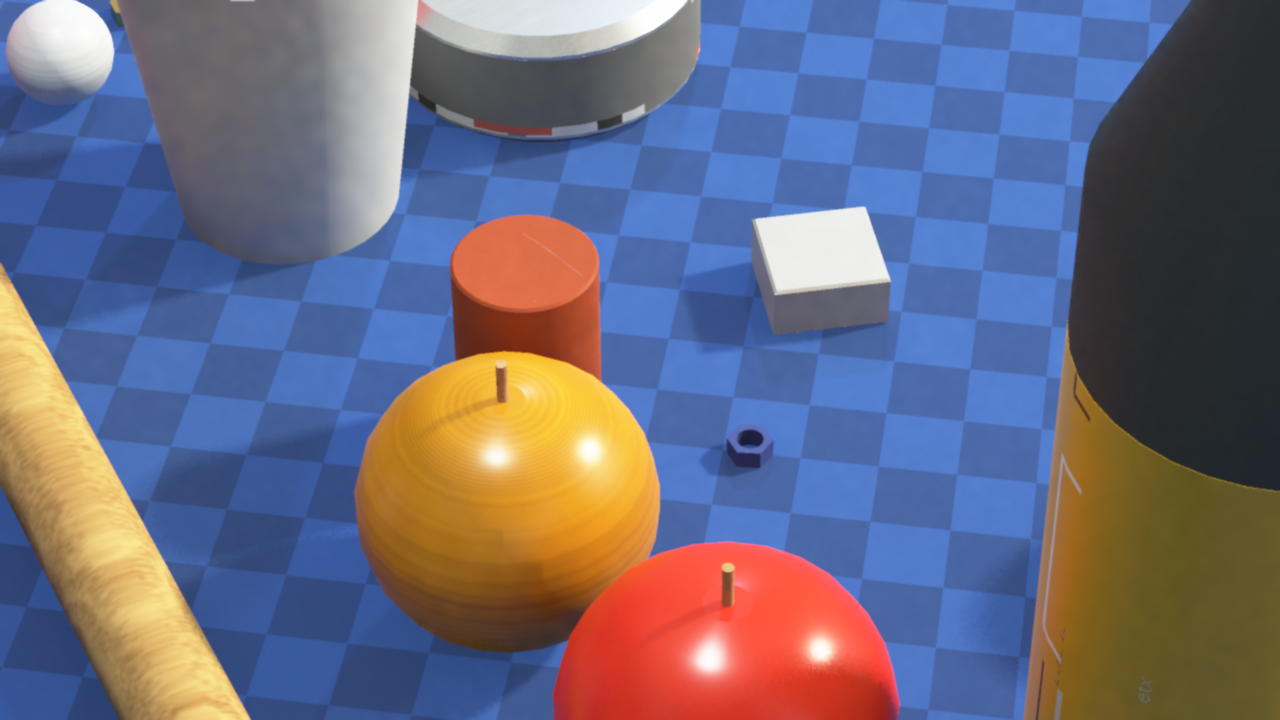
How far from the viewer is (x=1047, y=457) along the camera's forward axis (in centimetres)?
77.3

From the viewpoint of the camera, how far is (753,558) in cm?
66.1

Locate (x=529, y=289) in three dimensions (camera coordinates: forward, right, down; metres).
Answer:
(0.737, -0.025, -0.016)

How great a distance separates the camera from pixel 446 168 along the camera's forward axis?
855 millimetres

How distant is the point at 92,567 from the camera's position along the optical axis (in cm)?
71.4

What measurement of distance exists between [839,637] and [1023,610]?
0.098 metres

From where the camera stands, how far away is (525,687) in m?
0.720

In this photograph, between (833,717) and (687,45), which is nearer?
(833,717)

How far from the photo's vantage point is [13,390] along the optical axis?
29.72 inches

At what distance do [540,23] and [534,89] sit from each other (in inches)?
0.68

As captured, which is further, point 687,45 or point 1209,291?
point 687,45

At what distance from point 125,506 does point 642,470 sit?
0.391 ft

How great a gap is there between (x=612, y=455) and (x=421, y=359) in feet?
0.374

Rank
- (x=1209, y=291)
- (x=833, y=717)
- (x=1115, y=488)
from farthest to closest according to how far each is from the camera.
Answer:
(x=833, y=717) → (x=1115, y=488) → (x=1209, y=291)

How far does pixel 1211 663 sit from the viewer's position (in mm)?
582

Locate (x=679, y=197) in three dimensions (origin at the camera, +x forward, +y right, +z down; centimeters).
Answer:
(84.5, 1.0, -4.2)

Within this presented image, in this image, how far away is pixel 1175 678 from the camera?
0.588 m
